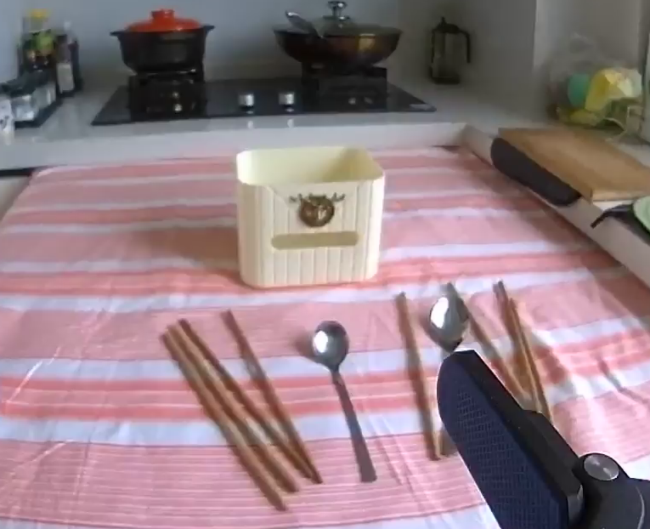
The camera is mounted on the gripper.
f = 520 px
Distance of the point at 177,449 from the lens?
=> Approx. 38.4 centimeters
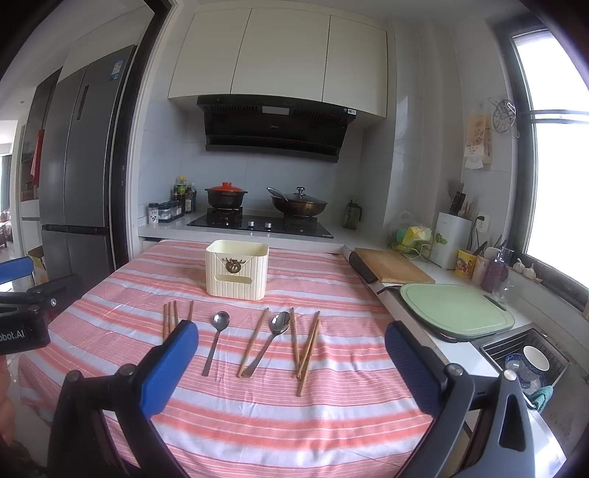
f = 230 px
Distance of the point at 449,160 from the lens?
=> Approx. 85.9 centimeters
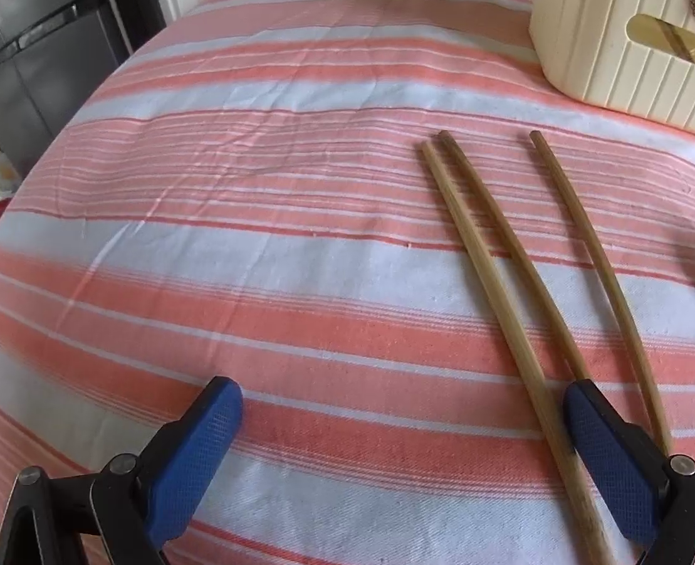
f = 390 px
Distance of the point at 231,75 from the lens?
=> Approx. 22.0 centimeters
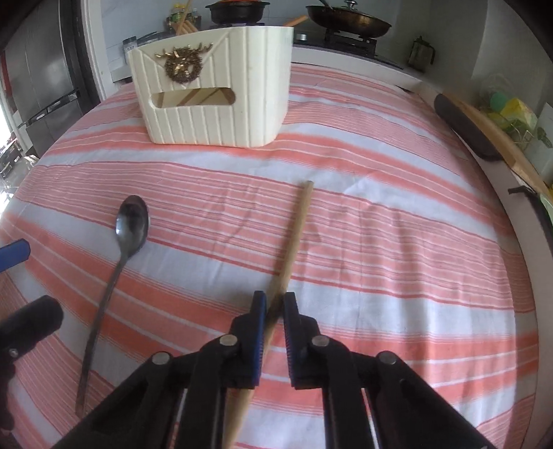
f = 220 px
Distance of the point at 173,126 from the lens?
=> Approx. 20.1 centimeters
